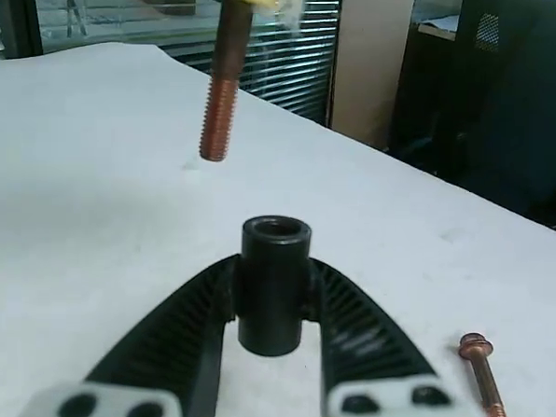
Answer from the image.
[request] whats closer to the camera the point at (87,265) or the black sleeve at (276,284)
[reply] The black sleeve at (276,284).
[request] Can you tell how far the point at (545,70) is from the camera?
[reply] Approximately 409mm.
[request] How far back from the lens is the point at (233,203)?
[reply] Approximately 362mm.
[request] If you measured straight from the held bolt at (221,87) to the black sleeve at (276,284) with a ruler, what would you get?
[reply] Approximately 59mm.
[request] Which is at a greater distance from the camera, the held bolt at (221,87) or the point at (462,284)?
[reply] The point at (462,284).
